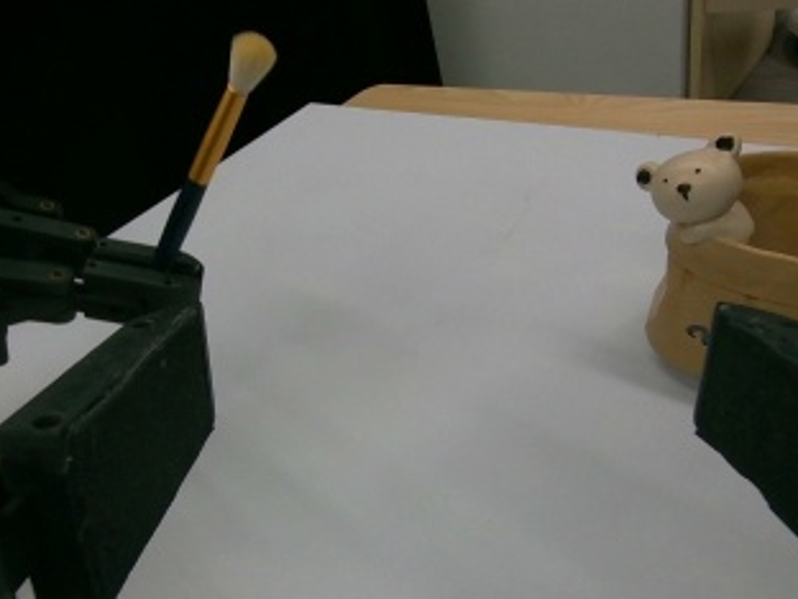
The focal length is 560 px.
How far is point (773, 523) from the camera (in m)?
0.19
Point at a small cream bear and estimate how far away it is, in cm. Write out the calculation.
Pixel: (691, 183)
Edges: (687, 152), (701, 238)
Size in the image = sqrt((701 - 687)^2 + (238 - 152)^2) = 87 px
Actual size ≈ 2.9 cm
Depth = focal length * actual size / size in the image = 560 * 2.9 / 87 = 18.7 cm
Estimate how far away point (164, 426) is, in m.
0.08
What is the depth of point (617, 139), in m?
0.40
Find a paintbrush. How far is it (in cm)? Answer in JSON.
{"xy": [251, 47], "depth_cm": 16.4}
